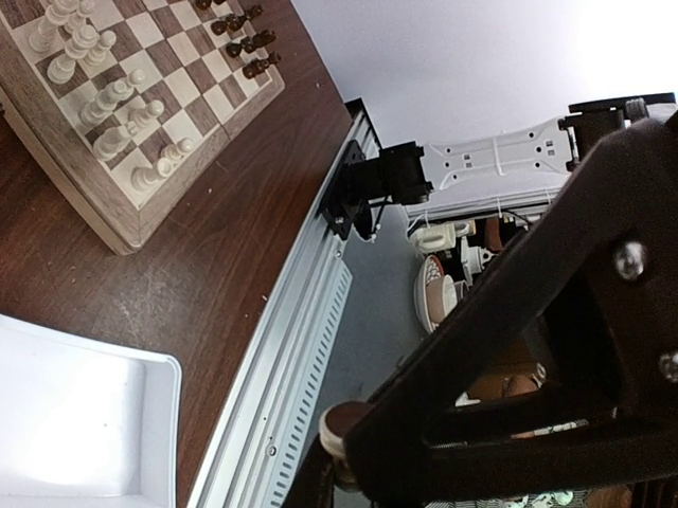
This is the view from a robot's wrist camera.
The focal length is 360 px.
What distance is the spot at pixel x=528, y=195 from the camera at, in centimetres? The spot at pixel x=528, y=195 sits about 71.5 cm away.
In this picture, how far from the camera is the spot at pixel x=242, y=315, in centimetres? The camera is 32.1 cm from the spot at pixel x=242, y=315.
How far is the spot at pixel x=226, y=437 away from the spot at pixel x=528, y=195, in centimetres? Around 73.6 cm, point to point.
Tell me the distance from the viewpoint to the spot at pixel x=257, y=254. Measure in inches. It's about 13.9 in away.
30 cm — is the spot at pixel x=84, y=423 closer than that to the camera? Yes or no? yes
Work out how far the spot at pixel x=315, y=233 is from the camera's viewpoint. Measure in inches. Roughly 17.9 in from the viewpoint.
